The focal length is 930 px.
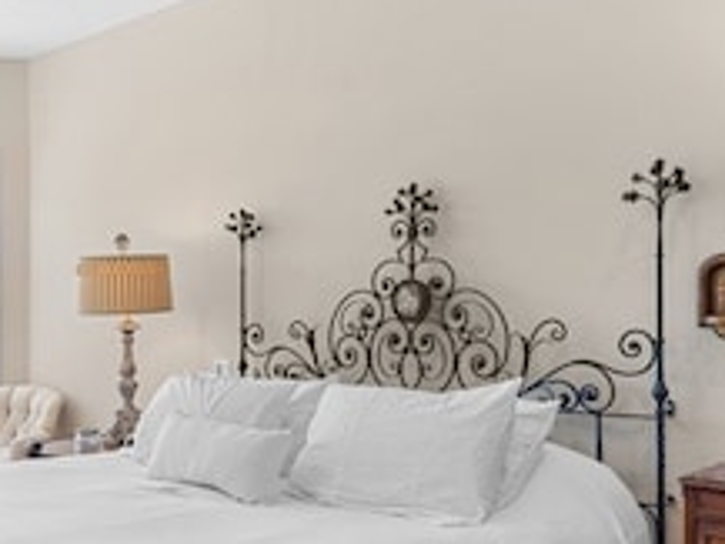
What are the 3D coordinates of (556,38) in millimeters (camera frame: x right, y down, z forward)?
(671, -826, 3470)

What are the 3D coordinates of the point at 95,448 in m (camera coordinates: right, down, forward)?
(-1.33, 0.88, 4.43)

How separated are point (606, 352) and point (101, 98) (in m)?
3.37

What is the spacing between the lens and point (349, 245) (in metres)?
4.07

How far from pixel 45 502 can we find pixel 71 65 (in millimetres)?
3604

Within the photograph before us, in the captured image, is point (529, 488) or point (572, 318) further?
point (572, 318)

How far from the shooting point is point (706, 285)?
3087 millimetres

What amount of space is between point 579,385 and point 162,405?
1532 mm

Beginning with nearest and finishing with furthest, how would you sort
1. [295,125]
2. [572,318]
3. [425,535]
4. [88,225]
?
[425,535] < [572,318] < [295,125] < [88,225]

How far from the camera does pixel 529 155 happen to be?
11.6 feet

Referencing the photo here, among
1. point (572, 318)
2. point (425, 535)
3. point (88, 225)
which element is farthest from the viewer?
point (88, 225)

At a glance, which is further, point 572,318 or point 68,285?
point 68,285

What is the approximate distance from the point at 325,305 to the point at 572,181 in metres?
1.25

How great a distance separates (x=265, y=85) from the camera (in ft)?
14.5

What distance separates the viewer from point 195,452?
296cm

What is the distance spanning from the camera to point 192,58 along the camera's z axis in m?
4.80

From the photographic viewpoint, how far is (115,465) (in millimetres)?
3293

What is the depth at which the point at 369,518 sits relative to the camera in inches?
102

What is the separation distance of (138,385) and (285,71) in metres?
1.94

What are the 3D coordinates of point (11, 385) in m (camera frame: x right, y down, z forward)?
(-2.26, 0.73, 5.73)

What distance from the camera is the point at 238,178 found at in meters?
4.55

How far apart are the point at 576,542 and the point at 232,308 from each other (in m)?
2.40

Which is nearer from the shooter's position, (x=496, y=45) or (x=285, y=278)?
(x=496, y=45)
